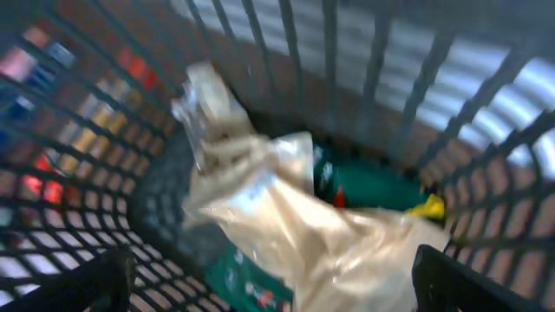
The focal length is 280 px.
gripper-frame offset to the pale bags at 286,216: 0.9 centimeters to the right, then 7.7 centimeters down, then 12.6 centimeters forward
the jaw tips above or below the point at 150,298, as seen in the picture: above
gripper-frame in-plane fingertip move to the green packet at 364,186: 8.8 centimeters to the right, then 7.3 centimeters down
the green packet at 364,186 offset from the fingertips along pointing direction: 17.0 centimeters
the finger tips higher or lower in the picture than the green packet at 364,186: lower
